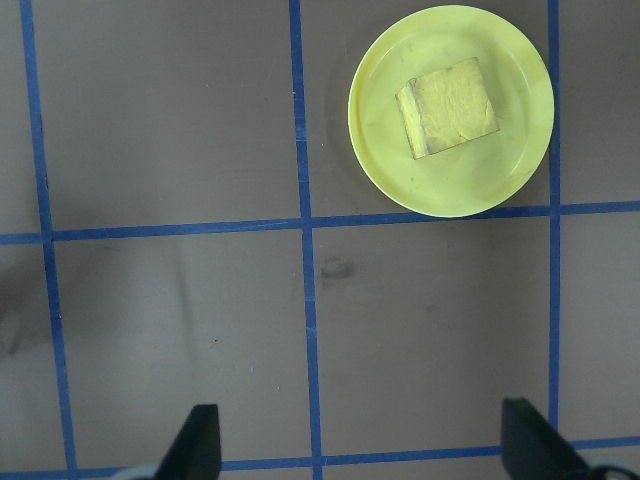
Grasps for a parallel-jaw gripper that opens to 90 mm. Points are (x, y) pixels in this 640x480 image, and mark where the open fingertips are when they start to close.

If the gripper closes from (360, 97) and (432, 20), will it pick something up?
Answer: No

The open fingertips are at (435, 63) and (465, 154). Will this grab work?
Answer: Yes

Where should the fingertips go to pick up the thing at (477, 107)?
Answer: [[424, 70], [460, 153]]

